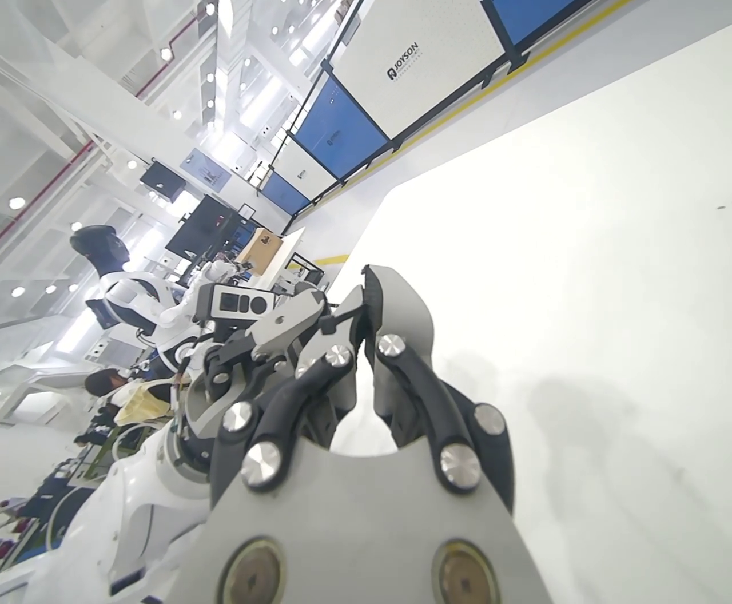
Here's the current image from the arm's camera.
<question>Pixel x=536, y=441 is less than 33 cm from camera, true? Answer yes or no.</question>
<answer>yes</answer>
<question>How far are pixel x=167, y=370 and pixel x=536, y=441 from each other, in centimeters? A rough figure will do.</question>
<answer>192 cm</answer>
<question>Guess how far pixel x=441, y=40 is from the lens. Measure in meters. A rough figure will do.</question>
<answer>1.96 m</answer>
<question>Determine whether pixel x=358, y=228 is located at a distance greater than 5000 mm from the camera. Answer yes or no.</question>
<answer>no</answer>
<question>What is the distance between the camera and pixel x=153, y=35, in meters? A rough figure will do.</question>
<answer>4.24 m</answer>
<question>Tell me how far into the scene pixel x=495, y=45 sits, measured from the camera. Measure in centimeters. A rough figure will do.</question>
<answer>185 cm</answer>
